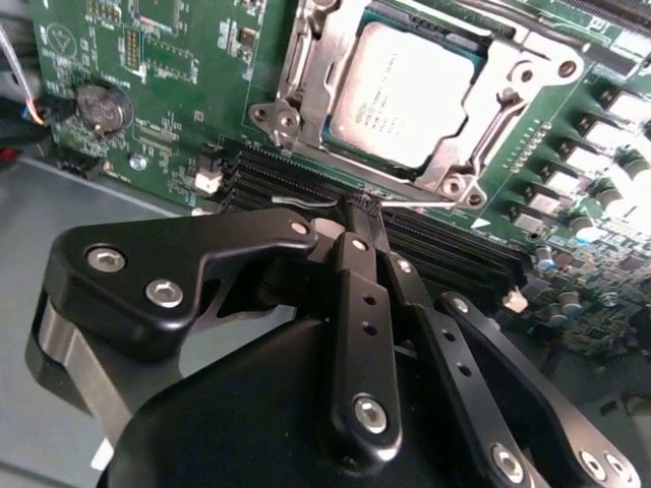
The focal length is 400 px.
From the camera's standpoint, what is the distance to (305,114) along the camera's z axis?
0.150 meters

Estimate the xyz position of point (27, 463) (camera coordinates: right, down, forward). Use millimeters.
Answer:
(-85, 63, 114)

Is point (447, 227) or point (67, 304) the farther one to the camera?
point (447, 227)

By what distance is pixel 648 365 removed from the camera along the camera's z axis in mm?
186

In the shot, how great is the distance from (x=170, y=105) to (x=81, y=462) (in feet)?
0.435

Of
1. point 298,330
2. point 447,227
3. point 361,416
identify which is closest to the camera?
point 361,416

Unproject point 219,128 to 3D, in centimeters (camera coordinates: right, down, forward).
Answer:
(-4.5, -4.8, 17.0)

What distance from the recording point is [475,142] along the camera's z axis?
0.145 metres

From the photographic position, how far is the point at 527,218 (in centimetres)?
15.9

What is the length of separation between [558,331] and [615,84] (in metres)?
0.126

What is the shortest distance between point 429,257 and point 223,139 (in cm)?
10.7

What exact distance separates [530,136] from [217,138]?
125 millimetres

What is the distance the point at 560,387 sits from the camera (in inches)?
7.66

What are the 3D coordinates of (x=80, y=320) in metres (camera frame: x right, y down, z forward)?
(-0.042, 0.014, 0.069)

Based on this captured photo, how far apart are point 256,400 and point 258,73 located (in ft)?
0.410

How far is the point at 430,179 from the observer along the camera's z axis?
15.7cm

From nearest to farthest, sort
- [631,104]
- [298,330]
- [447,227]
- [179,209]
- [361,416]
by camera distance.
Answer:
1. [361,416]
2. [298,330]
3. [631,104]
4. [447,227]
5. [179,209]

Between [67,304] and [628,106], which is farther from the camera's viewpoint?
[628,106]

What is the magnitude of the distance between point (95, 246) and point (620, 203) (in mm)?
170

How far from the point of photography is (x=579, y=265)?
0.177 m

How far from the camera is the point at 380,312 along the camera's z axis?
0.090 metres

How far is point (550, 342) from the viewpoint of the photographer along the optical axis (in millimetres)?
211
